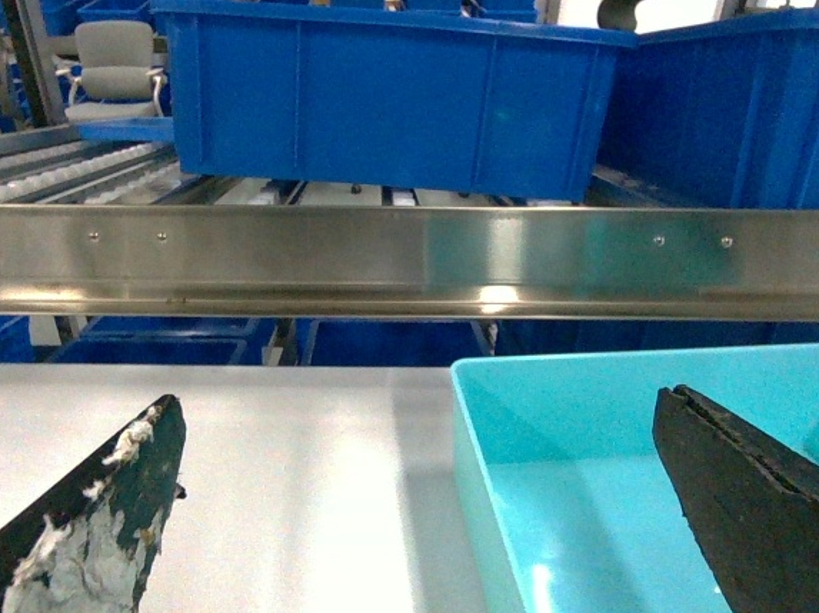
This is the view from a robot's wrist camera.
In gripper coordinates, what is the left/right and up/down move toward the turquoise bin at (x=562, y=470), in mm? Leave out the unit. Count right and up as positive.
[139, -279]
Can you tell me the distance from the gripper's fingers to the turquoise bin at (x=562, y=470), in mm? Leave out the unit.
387
